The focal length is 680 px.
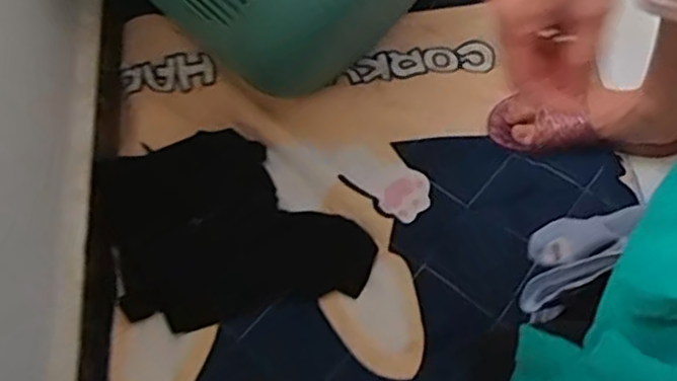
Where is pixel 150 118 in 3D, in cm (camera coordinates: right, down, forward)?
(-21.7, -8.4, 79.0)

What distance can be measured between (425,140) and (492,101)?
0.316 feet

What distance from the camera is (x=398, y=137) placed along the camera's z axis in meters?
0.792

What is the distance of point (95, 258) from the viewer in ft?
2.327

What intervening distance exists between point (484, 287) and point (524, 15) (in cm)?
39.2

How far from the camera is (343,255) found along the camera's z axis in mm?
723

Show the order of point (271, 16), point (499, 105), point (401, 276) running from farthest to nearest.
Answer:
point (499, 105), point (401, 276), point (271, 16)

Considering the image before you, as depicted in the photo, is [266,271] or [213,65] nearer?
[266,271]

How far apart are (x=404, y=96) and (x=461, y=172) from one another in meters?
0.116

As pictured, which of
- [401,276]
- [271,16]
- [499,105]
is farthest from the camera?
[499,105]

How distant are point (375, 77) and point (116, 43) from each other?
0.317m

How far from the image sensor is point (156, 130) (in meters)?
0.783

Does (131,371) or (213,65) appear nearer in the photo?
(131,371)

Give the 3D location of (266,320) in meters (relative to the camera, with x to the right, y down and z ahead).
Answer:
(-0.074, 0.133, 0.697)

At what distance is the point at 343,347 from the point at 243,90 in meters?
0.323

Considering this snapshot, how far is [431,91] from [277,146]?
196 mm

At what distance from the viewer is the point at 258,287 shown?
0.713 m

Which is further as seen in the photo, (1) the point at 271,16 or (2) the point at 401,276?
(2) the point at 401,276

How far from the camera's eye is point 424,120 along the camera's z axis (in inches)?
31.55

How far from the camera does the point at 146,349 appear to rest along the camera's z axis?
0.676m

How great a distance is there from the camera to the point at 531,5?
0.357 m

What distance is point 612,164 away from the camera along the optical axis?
0.760m

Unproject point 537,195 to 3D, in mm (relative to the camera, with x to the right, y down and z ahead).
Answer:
(219, 5, 751)
